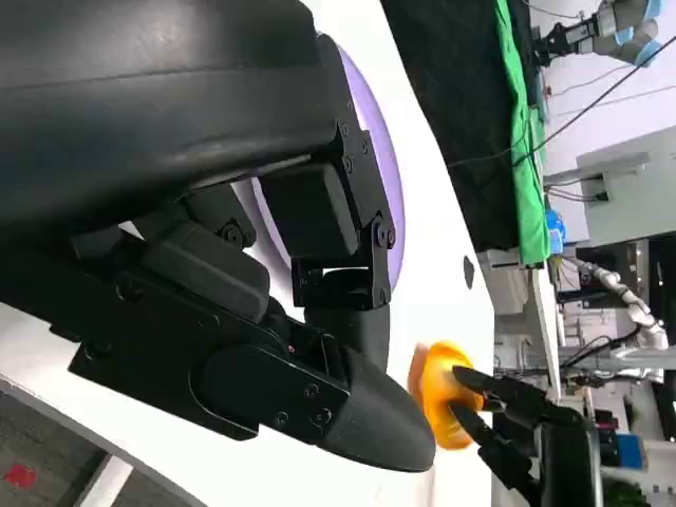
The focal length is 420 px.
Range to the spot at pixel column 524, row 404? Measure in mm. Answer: 316 mm.
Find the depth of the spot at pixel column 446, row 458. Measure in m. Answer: 0.453 m.
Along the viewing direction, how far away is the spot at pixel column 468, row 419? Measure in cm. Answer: 35.8 cm.
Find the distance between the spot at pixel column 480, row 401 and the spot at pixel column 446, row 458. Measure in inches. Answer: 4.7 in.
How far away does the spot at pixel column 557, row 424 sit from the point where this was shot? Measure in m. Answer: 0.282 m.
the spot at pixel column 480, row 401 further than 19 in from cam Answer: No.
